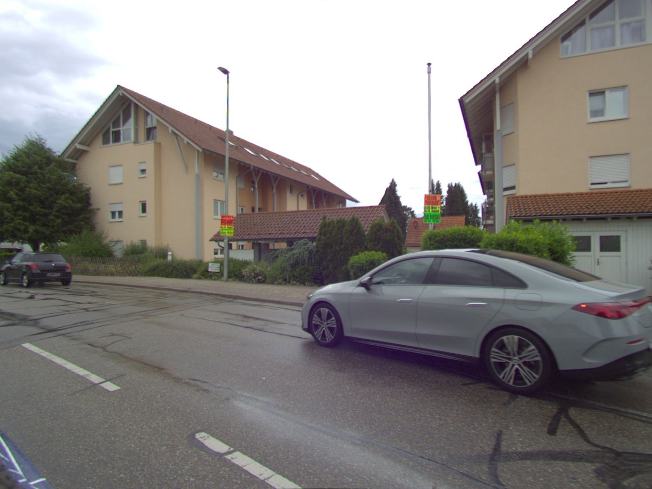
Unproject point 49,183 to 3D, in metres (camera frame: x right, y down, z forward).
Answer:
(-19.12, -4.07, 28.10)

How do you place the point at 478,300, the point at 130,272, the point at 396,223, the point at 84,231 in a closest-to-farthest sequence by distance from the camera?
the point at 478,300
the point at 396,223
the point at 130,272
the point at 84,231

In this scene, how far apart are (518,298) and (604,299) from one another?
73 centimetres

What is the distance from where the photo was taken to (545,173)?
17.8m

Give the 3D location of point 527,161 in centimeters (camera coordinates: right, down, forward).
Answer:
(896, -357, 1811)

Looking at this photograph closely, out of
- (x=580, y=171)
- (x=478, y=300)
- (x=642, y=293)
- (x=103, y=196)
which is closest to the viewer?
(x=642, y=293)

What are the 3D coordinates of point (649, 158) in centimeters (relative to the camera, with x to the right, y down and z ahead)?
(1306, -337, 1638)

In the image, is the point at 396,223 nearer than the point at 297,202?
Yes

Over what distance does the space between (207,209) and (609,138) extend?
915 inches

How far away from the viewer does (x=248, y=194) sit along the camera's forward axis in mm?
34500

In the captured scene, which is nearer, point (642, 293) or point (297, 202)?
point (642, 293)

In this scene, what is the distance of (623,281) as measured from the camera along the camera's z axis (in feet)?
11.8

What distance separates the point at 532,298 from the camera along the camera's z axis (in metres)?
3.96

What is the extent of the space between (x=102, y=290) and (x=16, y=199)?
16.9m

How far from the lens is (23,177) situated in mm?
27184

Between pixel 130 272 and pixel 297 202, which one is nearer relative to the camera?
pixel 130 272

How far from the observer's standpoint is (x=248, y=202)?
113 ft

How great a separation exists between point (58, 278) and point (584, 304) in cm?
1851

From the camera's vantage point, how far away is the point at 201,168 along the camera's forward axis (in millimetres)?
28157

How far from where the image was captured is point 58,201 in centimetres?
2783

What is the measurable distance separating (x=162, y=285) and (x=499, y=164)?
1555 centimetres

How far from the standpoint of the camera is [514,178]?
18.5m

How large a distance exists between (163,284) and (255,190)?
59.8 feet
